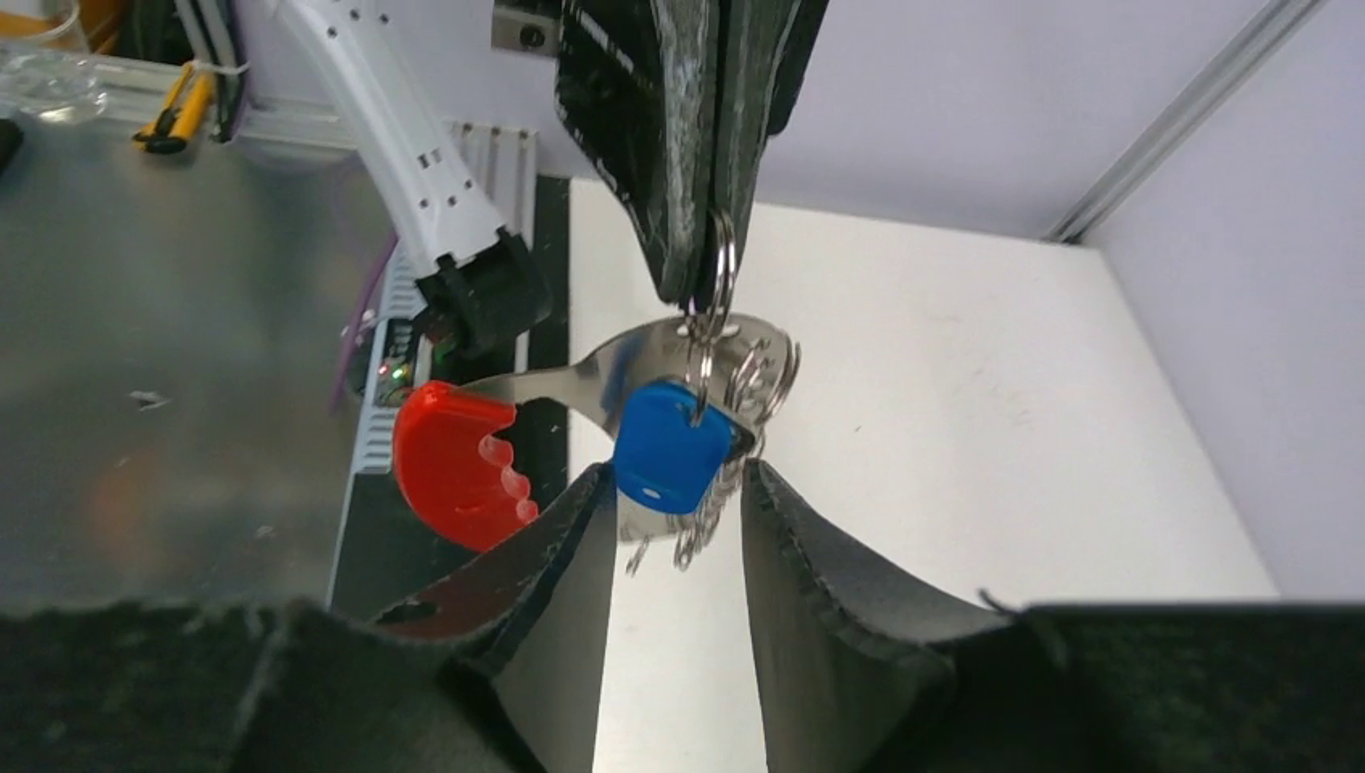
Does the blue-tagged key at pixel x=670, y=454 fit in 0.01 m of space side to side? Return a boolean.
false

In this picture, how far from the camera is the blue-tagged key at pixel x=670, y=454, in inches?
5.3 in

